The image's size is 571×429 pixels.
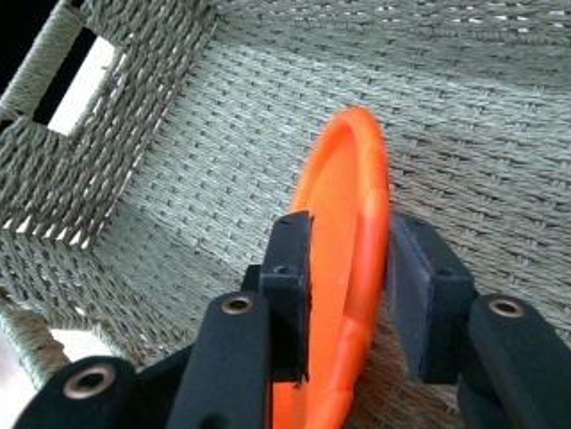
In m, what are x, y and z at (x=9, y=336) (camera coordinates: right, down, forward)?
(-0.119, 0.053, 0.174)

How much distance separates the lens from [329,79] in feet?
0.899

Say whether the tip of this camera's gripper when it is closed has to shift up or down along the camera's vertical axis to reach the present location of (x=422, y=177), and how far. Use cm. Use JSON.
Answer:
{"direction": "up", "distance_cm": 3.0}

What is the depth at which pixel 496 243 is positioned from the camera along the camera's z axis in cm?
18.7

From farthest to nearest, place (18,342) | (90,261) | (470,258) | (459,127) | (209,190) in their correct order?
(90,261)
(209,190)
(459,127)
(470,258)
(18,342)

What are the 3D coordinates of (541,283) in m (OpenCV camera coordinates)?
(0.119, 0.032, 0.172)

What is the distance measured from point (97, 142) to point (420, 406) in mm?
302

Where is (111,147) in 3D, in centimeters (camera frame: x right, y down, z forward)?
(-14.6, -5.6, 33.5)

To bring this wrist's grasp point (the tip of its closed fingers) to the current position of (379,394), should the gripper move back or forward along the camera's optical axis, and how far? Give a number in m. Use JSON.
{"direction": "forward", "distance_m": 0.086}

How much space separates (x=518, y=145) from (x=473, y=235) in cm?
5.3

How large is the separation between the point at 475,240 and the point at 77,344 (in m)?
0.331

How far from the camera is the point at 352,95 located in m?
0.259

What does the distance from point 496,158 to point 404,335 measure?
15.5cm

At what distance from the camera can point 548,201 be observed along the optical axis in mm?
179

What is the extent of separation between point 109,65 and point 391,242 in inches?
11.76

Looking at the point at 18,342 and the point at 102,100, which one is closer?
the point at 18,342

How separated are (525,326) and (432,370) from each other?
2.1 centimetres

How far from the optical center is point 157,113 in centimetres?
35.2

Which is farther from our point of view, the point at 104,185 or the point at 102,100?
the point at 104,185

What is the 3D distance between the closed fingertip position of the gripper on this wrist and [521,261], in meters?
0.119

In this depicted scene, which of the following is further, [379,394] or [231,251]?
[231,251]

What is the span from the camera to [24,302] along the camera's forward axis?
205mm

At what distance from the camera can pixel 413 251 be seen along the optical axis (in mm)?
82

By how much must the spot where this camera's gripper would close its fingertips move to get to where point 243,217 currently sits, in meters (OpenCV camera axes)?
(-0.045, -0.007, 0.167)

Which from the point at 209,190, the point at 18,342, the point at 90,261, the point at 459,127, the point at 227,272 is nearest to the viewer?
the point at 18,342

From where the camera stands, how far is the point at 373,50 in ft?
0.853

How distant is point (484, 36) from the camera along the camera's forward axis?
220mm
